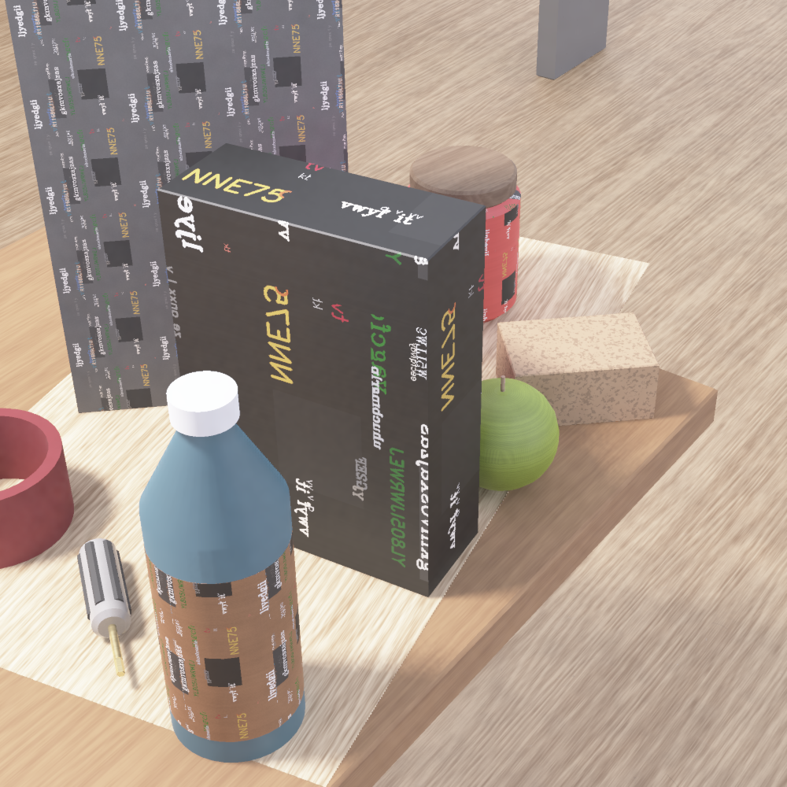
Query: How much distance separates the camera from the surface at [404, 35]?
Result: 332.0 cm.
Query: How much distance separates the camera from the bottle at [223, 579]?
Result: 62.1 cm.
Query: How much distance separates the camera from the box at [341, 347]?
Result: 71.4 cm.
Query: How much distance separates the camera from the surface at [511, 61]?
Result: 317.8 cm.
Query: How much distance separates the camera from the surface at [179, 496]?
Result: 61.0 cm.
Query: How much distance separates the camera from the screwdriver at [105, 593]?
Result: 75.6 cm.
